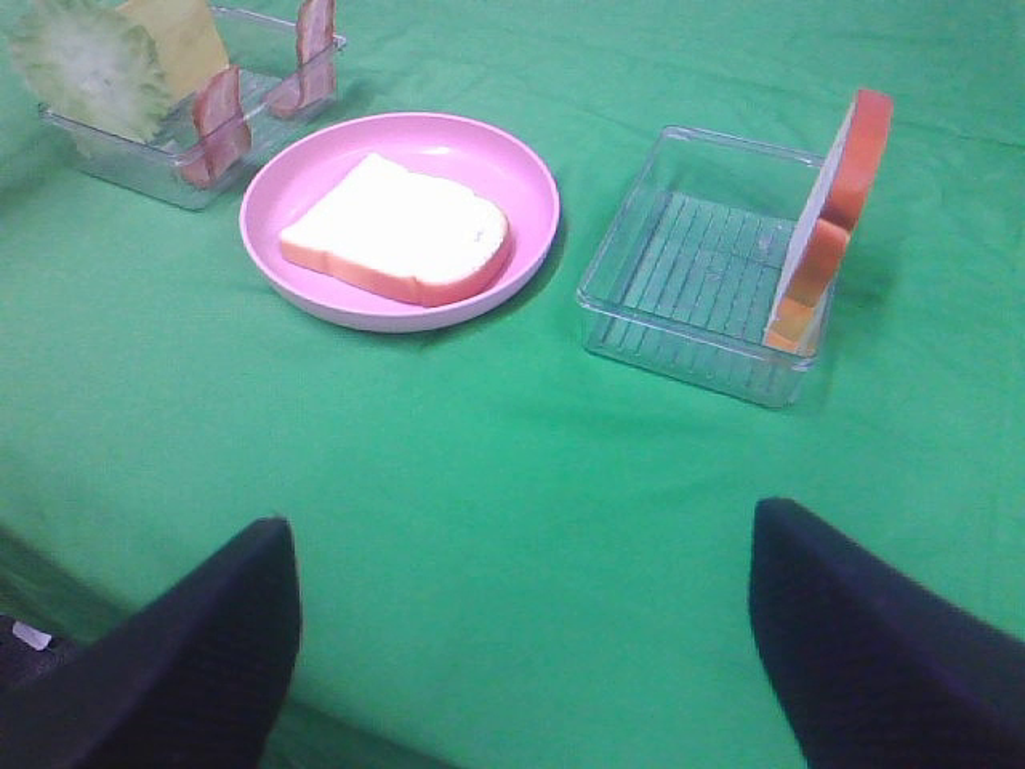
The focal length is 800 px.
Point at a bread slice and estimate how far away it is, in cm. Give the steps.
Pixel: (401, 233)
Opposite edges: (317, 203), (501, 267)
Size in pixels = √((501 − 317)² + (267 − 203)²) = 195 px
True size ≈ 12.9 cm
Distance from the camera = focal length × true size / size in pixels = 800 × 12.9 / 195 = 52.9 cm
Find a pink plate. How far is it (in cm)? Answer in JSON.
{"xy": [468, 151], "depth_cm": 58.8}
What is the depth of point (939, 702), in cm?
7.3
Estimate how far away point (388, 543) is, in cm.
39.4
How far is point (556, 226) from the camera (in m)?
0.516
